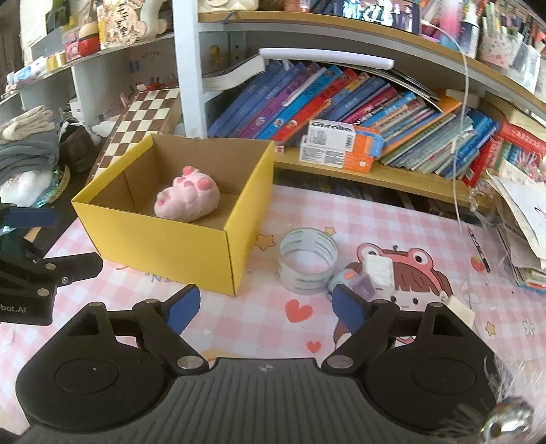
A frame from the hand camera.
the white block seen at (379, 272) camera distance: 31.5 centimetres
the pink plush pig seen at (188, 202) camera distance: 37.0 centimetres
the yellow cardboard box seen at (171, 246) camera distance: 27.2 centimetres
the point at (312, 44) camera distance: 51.1 centimetres
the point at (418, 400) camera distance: 3.8 centimetres
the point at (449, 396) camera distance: 3.6 centimetres
